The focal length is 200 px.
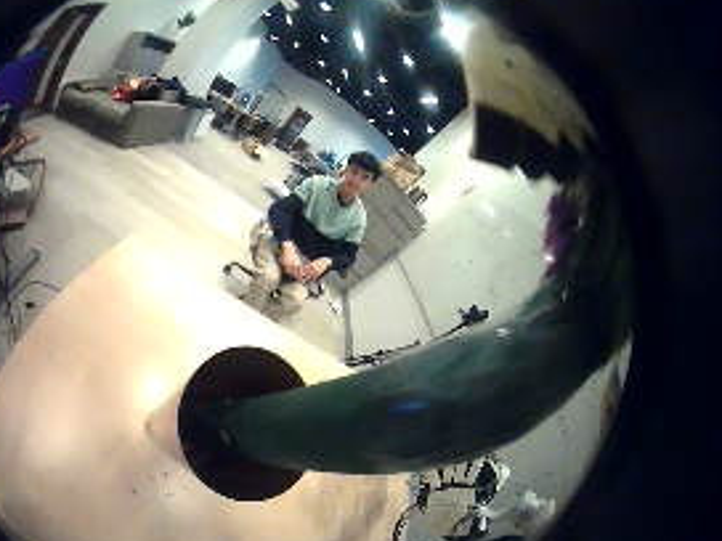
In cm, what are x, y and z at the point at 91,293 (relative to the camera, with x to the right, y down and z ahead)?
(-44.7, 2.3, 12.2)

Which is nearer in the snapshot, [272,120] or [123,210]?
[123,210]

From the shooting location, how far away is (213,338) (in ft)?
1.046

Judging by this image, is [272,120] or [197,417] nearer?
[197,417]

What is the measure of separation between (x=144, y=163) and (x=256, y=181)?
6.421ft

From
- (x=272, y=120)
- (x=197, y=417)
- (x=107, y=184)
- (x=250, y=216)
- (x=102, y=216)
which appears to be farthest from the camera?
(x=272, y=120)

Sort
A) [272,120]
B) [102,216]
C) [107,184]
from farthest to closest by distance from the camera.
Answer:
[272,120], [107,184], [102,216]

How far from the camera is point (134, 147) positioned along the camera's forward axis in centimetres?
102.8

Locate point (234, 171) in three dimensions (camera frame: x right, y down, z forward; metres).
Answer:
(-1.852, -1.717, 2.611)

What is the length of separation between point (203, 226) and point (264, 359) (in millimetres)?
1800

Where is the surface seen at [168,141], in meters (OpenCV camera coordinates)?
(-2.407, -2.041, 1.642)

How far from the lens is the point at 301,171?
191.52 inches

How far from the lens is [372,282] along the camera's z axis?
2.414m

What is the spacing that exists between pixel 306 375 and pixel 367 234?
6.382 feet

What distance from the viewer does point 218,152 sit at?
2663 mm

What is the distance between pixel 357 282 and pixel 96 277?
247.4 centimetres

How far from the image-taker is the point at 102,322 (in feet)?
0.409

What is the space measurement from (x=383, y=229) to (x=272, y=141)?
5854 millimetres

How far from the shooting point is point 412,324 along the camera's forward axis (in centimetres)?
172.0

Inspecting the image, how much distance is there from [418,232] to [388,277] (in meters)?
0.613

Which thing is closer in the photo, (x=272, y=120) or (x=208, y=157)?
(x=208, y=157)

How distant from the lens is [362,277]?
2547 millimetres

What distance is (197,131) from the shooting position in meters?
2.227
